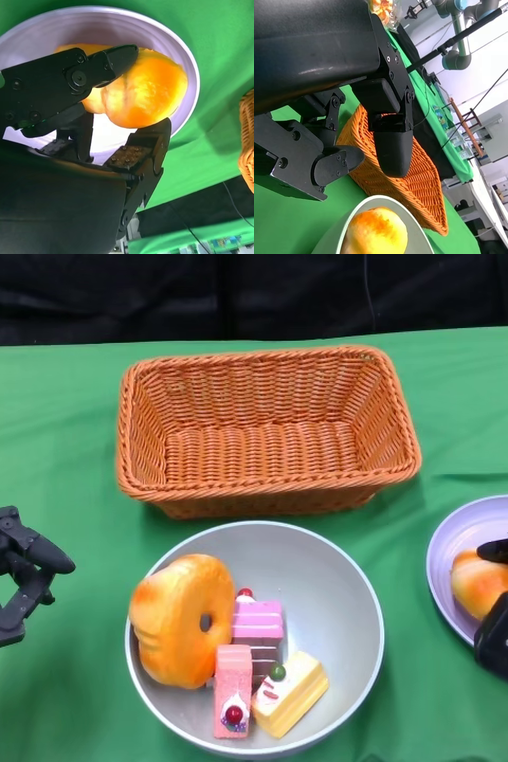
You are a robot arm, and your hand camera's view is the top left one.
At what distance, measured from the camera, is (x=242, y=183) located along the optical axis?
678 mm

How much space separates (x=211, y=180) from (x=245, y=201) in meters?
0.347

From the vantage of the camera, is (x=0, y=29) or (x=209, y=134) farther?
(x=209, y=134)

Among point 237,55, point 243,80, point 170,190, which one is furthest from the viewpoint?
point 170,190

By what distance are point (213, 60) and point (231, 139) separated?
160mm

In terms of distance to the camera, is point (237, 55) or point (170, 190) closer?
point (237, 55)

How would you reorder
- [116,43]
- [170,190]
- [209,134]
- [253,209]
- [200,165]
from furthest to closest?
[253,209] > [170,190] > [200,165] > [209,134] > [116,43]

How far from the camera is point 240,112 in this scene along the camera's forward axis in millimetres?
237

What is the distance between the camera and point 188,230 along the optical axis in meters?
0.695

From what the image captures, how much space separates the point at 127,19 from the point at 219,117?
0.571ft

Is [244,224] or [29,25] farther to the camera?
[244,224]

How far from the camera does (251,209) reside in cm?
64.4

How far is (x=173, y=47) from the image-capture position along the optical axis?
0.528 ft

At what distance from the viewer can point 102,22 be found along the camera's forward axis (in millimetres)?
144

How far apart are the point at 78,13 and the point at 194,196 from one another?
733 millimetres

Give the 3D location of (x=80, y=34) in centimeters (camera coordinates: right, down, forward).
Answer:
(-3.4, -6.7, 14.8)

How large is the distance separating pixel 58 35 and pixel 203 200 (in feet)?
2.381

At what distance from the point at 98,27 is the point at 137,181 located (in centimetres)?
11.2

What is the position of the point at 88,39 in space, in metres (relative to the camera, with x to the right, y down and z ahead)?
(-0.029, -0.065, 0.152)

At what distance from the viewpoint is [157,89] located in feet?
0.369

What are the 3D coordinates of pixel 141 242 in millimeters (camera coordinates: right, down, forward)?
(54, 412, 729)

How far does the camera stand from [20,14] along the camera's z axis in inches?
5.29

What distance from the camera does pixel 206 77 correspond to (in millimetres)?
202
